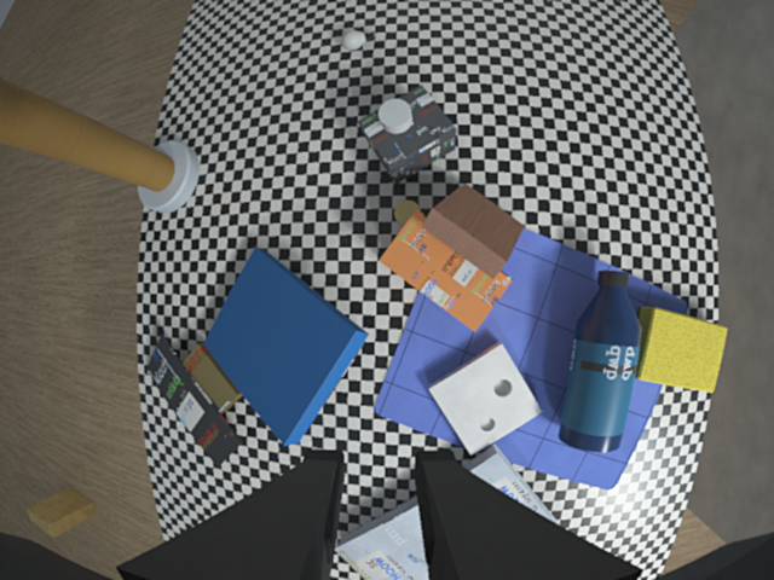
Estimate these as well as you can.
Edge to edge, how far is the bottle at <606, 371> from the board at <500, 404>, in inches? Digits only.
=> 0.8
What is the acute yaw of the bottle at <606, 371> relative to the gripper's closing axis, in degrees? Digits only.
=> 84
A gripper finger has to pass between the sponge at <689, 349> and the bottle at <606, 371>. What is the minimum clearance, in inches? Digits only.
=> 0.3
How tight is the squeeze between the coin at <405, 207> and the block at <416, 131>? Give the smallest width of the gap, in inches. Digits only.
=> 0.7
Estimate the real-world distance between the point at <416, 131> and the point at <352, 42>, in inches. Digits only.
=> 6.1
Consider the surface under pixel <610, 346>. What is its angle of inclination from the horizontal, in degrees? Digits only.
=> 20
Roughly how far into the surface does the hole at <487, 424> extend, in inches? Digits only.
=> 0.2
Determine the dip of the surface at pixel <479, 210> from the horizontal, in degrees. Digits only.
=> 52
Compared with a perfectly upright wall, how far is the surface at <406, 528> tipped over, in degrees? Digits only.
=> 90
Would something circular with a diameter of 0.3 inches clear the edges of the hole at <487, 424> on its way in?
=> yep
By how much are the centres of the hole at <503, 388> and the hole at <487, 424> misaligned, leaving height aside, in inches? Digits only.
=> 1.5
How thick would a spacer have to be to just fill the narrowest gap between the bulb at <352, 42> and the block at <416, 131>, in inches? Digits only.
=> 4.2
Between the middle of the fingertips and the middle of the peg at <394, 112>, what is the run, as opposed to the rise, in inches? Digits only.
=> 7.8
